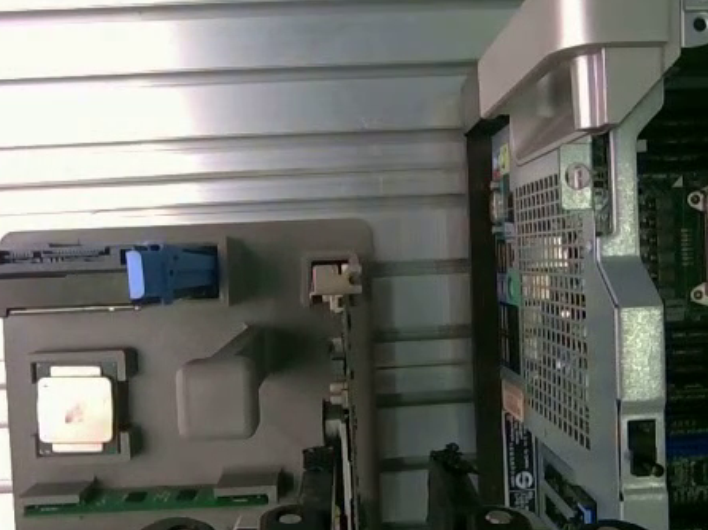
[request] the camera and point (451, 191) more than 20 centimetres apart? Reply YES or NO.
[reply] YES
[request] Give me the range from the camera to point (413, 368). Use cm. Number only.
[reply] 37.9
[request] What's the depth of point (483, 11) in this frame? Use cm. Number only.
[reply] 37.5
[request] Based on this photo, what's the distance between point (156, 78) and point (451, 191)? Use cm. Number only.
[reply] 18.9
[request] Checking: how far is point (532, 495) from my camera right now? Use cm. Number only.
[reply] 36.2
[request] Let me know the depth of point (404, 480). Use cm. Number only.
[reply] 38.0
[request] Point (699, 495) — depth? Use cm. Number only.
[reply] 36.5
